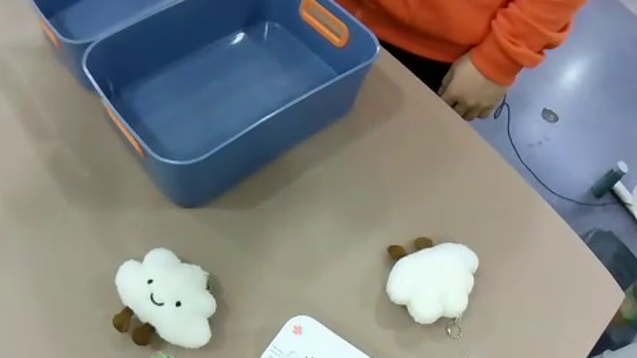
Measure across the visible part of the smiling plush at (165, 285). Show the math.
Physical span ≈ 8.1 cm
Endpoints: (163, 338), (168, 250)
Span in pixels = √((168 − 163)² + (338 − 250)²) = 88 px
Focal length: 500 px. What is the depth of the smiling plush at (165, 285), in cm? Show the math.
Distance from the camera = focal length × physical span ÷ span in pixels = 500 × 8.1 ÷ 88 = 46.0 cm
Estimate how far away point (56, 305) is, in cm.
44.3
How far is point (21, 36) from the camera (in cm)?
58.5
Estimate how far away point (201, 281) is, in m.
0.442
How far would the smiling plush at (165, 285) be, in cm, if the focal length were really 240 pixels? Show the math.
Distance from the camera = focal length × physical span ÷ span in pixels = 240 × 8.1 ÷ 88 = 22.1 cm
